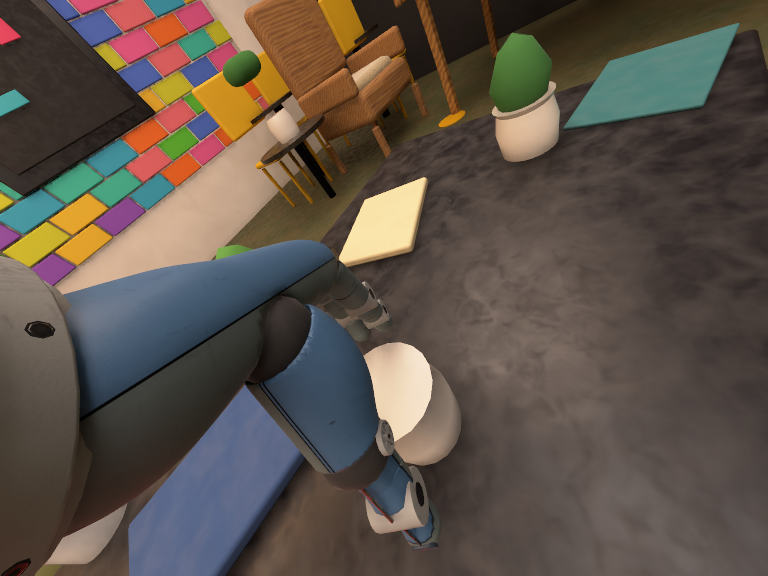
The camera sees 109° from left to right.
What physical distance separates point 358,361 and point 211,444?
1.620ft

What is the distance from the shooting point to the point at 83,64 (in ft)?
7.33

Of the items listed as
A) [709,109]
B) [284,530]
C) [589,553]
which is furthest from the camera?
[709,109]

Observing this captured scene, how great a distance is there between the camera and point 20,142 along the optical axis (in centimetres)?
204.6

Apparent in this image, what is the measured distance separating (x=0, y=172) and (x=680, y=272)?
366.3cm

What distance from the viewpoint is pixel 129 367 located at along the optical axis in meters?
0.06

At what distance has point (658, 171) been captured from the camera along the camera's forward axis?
0.40 metres

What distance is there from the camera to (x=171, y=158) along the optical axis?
2.75m

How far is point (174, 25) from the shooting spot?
2665mm

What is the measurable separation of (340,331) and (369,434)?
0.168 feet

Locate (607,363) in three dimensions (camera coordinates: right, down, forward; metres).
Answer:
(0.234, 0.079, 0.287)

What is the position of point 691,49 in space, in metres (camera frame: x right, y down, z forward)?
(0.598, -0.464, 0.534)

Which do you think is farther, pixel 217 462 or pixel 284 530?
pixel 217 462

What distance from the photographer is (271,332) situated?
0.10 m

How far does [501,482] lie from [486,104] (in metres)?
2.50

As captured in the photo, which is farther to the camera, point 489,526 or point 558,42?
point 558,42

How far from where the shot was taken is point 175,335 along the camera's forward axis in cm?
7.2

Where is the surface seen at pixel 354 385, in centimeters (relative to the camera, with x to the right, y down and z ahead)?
(-1.3, 4.3, 12.2)

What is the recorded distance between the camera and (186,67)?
2764 millimetres

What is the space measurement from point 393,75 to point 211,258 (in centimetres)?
261.3

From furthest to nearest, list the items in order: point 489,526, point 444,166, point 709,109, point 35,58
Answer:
point 35,58 > point 444,166 > point 709,109 > point 489,526

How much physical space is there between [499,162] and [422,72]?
407.4cm

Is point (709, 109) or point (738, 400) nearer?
point (738, 400)
